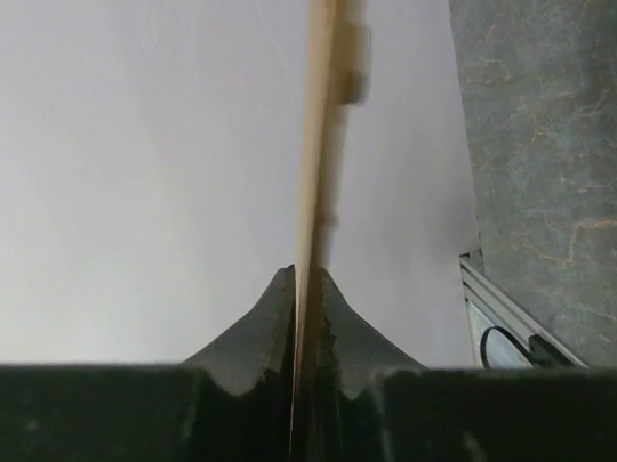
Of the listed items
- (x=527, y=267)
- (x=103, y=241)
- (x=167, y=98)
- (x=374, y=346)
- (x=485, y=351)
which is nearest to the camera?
(x=374, y=346)

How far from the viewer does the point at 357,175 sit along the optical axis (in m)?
0.710

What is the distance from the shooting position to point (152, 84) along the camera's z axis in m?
0.639

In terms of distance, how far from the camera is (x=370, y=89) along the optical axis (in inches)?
26.52

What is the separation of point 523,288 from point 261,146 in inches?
14.93

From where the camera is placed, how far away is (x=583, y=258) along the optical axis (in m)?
0.435

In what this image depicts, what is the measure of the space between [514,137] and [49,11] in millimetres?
565

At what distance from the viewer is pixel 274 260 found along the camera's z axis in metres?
0.734

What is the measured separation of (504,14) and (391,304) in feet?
1.499

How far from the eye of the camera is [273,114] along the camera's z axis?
2.195 ft

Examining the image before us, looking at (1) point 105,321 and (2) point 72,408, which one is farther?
(1) point 105,321

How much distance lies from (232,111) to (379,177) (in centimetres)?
22.8

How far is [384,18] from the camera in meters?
0.648

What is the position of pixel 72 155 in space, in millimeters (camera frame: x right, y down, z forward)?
(-314, -101, 653)

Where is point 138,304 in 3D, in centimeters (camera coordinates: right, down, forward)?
(-25.0, 10.8, 72.9)

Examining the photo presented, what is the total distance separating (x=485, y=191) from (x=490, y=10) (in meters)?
0.216

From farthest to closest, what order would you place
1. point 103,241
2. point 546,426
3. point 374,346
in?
point 103,241 > point 374,346 > point 546,426

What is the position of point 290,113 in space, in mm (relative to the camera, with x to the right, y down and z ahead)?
(-24, -161, 671)

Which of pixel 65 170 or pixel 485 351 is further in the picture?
pixel 485 351

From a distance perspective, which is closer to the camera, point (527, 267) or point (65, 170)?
point (527, 267)

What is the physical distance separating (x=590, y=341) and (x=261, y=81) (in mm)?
485

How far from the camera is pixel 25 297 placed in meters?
0.706

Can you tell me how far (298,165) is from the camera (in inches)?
27.36
